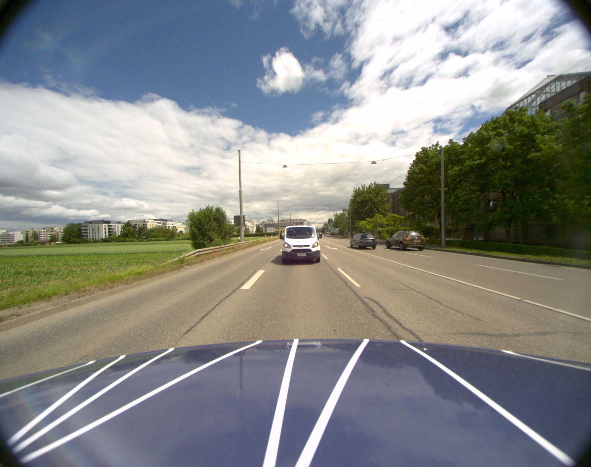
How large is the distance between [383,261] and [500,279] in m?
4.87

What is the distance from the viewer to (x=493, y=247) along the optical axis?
1852 centimetres

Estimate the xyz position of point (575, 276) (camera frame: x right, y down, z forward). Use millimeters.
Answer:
(9870, 1452, 7335)

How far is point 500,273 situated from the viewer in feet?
25.6

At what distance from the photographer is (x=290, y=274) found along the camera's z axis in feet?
27.8

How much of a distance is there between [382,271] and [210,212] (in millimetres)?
11520

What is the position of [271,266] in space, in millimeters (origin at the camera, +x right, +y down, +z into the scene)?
(-1251, 1556, 10491)

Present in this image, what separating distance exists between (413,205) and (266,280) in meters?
24.8

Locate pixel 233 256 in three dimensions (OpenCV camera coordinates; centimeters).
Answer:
(-467, 149, 1528)

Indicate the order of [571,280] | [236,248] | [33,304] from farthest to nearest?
[236,248] > [571,280] > [33,304]

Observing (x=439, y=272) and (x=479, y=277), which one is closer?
(x=479, y=277)

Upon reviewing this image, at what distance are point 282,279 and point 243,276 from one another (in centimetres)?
171

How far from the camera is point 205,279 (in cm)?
781

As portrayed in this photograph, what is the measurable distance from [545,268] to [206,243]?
1797 centimetres

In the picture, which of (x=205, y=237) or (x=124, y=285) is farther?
(x=205, y=237)

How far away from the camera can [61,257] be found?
3002cm

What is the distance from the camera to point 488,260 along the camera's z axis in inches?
472

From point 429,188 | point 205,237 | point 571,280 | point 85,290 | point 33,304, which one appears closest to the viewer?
point 33,304

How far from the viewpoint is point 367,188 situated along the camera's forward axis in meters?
54.7

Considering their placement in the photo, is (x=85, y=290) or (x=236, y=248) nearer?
(x=85, y=290)

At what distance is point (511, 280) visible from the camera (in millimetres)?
6818

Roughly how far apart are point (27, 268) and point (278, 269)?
28.1 metres

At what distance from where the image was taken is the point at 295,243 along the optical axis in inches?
401
